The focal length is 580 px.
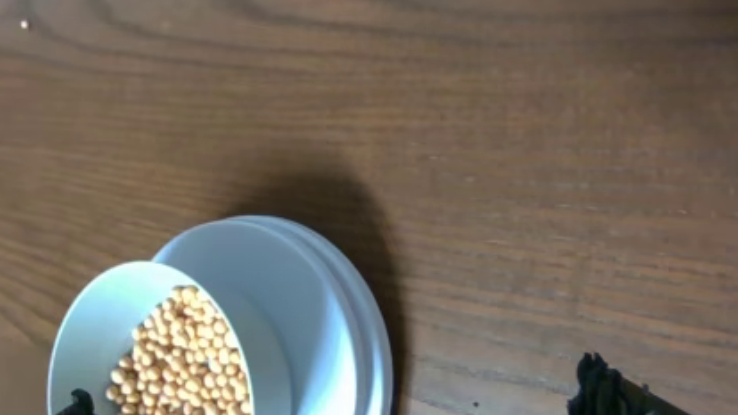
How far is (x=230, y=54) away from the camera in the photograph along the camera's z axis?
13.22 inches

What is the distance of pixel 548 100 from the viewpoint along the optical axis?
0.26 meters

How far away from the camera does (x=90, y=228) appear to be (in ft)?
1.23

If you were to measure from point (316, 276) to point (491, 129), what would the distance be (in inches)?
4.03

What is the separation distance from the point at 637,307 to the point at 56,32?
0.41 meters

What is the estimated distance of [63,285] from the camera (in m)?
0.38

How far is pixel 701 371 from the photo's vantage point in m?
0.22

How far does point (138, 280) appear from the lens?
0.25 metres

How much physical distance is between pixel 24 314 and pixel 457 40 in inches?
13.76

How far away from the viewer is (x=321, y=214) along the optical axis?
299 millimetres

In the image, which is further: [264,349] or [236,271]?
[236,271]

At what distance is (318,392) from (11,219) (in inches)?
12.06

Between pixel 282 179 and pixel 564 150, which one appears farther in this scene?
pixel 282 179

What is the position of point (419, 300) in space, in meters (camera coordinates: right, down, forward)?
(0.023, 0.043, 0.272)

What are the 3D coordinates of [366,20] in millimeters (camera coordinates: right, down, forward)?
(-2, -95, 299)

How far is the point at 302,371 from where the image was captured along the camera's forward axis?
0.815ft

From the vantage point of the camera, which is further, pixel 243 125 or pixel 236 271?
pixel 243 125

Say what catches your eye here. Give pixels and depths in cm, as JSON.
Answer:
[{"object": "bowl", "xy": [180, 401], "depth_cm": 26.5}, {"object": "scale", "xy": [352, 376], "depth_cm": 24.2}]
